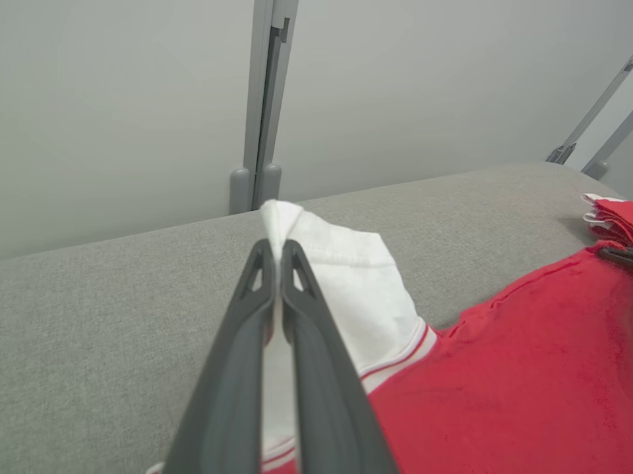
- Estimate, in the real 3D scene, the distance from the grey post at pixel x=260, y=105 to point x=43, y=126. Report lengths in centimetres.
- approx. 33.0 cm
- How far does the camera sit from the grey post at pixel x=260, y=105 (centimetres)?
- approx. 55.3 cm
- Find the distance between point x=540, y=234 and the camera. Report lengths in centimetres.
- approx. 43.0 cm
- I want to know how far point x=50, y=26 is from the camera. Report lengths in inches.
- approx. 13.5 in
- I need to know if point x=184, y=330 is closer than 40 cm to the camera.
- yes
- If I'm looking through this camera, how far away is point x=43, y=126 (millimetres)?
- approx. 412 mm
